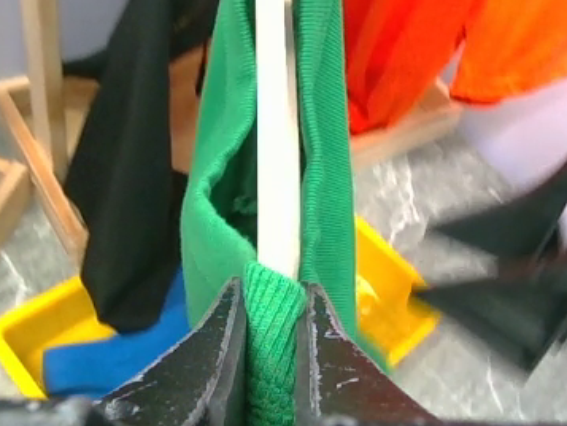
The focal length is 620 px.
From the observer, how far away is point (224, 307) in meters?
0.119

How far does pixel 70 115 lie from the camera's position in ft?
2.353

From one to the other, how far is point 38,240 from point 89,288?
0.164 metres

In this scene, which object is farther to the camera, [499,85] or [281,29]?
[499,85]

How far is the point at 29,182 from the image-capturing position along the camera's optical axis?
651 mm

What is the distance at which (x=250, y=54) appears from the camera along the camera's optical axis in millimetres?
156

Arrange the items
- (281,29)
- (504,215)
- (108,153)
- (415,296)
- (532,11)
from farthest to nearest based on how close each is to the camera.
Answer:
(532,11) → (108,153) → (504,215) → (415,296) → (281,29)

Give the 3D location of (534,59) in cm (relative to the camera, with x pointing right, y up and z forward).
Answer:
(22.3, 13.6, 54.4)

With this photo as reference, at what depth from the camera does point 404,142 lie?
0.845m

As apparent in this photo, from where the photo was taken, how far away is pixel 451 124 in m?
0.896

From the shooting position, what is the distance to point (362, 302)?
0.689m

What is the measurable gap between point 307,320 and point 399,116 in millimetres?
675

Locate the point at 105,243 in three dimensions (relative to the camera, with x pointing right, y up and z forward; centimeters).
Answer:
(-13.5, -2.4, 47.8)

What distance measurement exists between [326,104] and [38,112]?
51.9 cm

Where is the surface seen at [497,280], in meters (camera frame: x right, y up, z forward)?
(0.120, -0.038, 0.342)

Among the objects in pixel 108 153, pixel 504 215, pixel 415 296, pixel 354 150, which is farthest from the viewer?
pixel 354 150

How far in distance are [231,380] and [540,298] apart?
0.947 ft

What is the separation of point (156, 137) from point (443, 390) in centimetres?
41.8

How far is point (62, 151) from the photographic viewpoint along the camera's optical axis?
0.632 metres

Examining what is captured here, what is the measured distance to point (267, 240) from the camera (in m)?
0.129

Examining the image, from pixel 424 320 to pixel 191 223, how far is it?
19.68 inches

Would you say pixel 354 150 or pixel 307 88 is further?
pixel 354 150

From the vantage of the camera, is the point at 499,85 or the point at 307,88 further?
the point at 499,85
